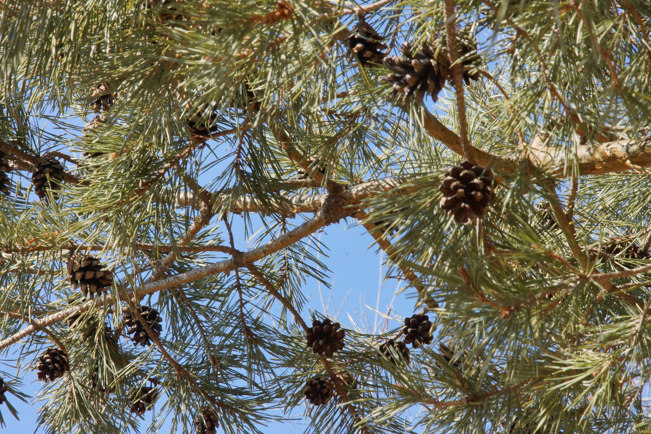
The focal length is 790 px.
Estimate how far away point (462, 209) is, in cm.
53.1
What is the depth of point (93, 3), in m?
0.639
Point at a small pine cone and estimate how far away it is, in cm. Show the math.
Pixel: (417, 72)
Opposite edges: (380, 77), (450, 73)
Size in pixels = sqrt((450 - 380)**2 + (77 - 73)**2) = 70 px
Actual size ~ 5.0 cm
Depth = focal length * actual size / size in pixels = 790 * 5.0 / 70 = 56.4 cm
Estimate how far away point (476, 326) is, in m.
0.575
